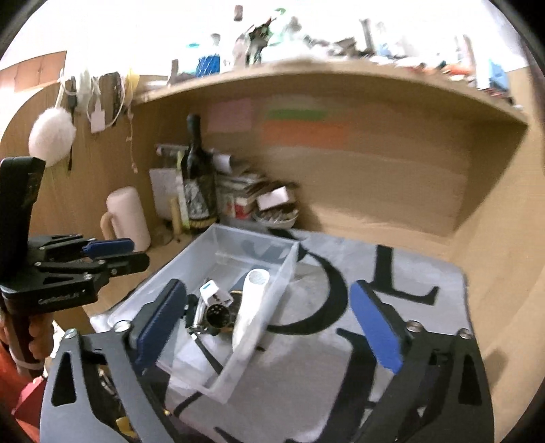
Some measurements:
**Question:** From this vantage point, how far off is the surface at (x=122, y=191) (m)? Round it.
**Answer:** 0.39 metres.

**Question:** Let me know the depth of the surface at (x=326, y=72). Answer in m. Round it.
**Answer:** 0.21 metres.

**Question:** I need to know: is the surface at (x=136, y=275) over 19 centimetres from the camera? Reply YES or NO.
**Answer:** YES.

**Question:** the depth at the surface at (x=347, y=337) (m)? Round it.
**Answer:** 0.25 metres.

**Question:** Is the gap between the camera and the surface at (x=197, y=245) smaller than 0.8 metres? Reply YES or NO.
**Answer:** YES.

